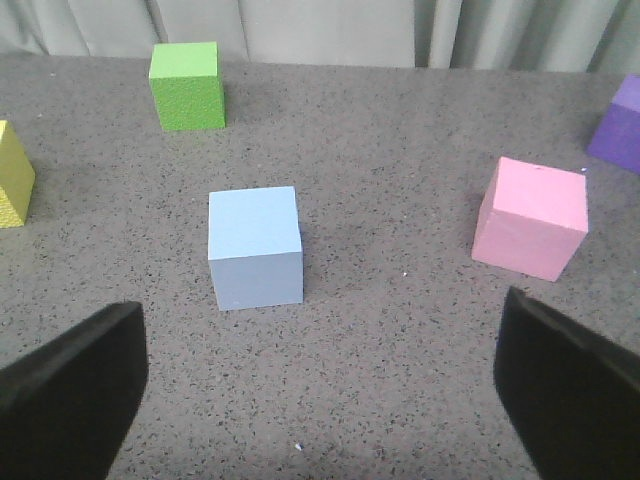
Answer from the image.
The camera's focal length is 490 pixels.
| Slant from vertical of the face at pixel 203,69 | 88 degrees |
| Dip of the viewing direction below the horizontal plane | 50 degrees |
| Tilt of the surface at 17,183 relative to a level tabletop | 89 degrees |
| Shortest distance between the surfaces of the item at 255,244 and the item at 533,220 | 13 cm |
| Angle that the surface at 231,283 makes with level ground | 90 degrees |
